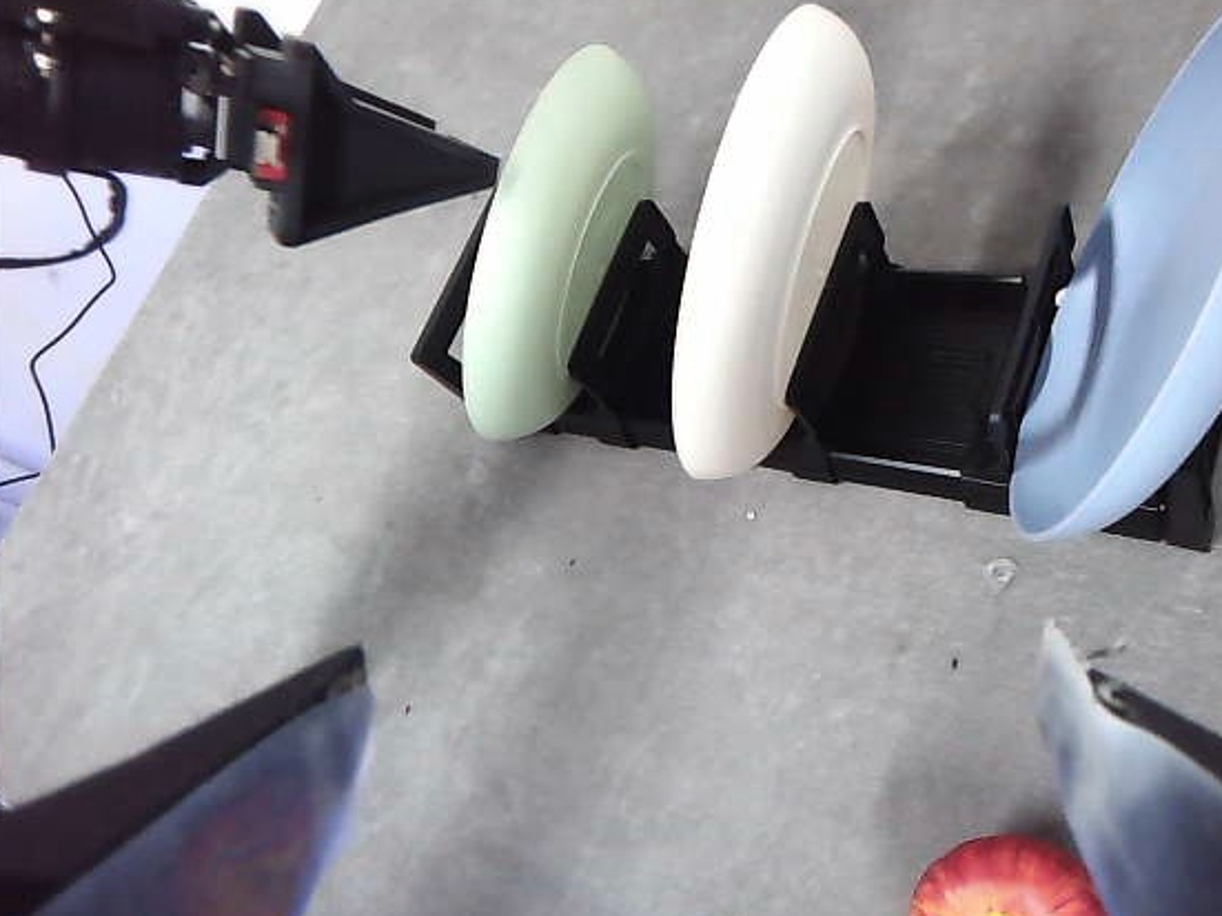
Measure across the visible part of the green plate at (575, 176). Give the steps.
Physical span ≈ 18.5 cm
Opposite edges: (481, 433), (623, 59)
Span in pixels = sqrt((623 - 481)^2 + (433 - 59)^2) = 400 px
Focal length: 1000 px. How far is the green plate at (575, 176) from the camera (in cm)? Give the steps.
Distance from the camera = focal length * physical span / span in pixels = 1000 * 18.5 / 400 = 46.2 cm
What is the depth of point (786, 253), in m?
0.36
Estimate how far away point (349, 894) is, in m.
0.51
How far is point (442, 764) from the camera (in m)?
0.52
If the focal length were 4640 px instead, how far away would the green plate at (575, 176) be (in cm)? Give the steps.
Distance from the camera = focal length * physical span / span in pixels = 4640 * 18.5 / 400 = 214.6 cm
